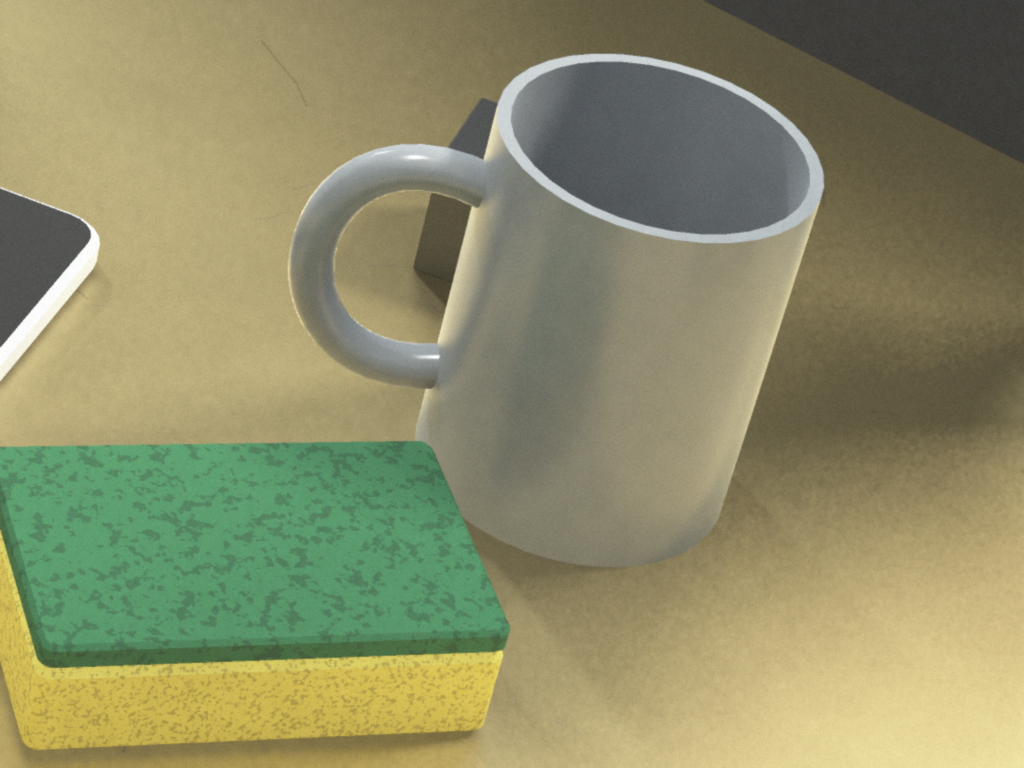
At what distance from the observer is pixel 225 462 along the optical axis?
73.4 centimetres

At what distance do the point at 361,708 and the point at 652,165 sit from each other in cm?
15.5

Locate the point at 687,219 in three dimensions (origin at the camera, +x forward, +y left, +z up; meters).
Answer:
(0.802, -0.039, 0.037)

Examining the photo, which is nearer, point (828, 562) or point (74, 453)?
point (74, 453)

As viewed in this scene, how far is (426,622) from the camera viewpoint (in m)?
0.707

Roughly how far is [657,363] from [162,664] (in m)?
0.127

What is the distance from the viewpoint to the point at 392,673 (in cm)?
70.7

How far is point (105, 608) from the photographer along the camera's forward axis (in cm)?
68.9

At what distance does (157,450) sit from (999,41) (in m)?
0.455

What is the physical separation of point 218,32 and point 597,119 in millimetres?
167

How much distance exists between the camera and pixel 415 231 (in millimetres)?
869

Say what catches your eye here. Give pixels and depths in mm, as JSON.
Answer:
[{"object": "mug", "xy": [585, 306], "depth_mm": 741}]

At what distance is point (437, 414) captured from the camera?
2.572 feet

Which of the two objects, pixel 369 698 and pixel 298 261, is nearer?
pixel 369 698

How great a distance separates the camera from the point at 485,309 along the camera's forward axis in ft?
2.489

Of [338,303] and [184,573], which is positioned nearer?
[184,573]

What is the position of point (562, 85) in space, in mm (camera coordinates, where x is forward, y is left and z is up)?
(778, -11, 65)

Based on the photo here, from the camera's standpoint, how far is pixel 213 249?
84.5cm
